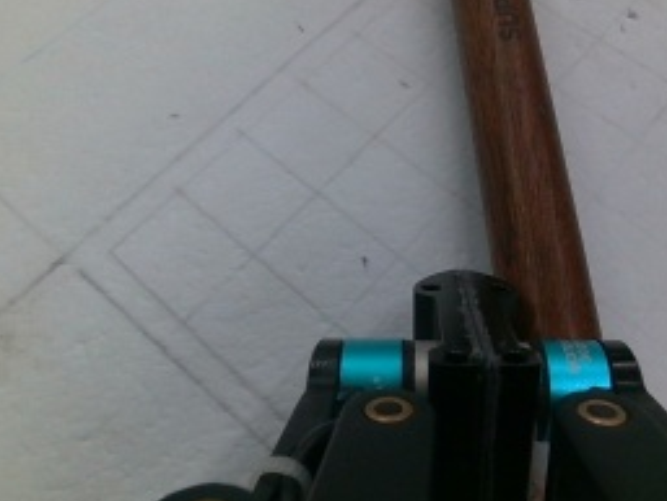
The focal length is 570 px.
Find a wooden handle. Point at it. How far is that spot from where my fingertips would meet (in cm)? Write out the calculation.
Where the fingertips would meet: pixel (453, 330), depth ~ 11.4 cm
Wooden handle: pixel (535, 250), depth ~ 9.0 cm
Ahead = object depth - fingertip depth = 9.0 - 11.4 = -2.4 cm
Right of the fingertips ~ 1.1 cm
Down from the fingertips ~ -1.4 cm
Total distance = sqrt(ahead**2 + right**2 + down**2) = sqrt((-2.4)**2 + 1.1**2 + (-1.4)**2) = 3.0 cm
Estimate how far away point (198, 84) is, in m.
0.135
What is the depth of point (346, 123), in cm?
13.1
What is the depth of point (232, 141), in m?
0.129
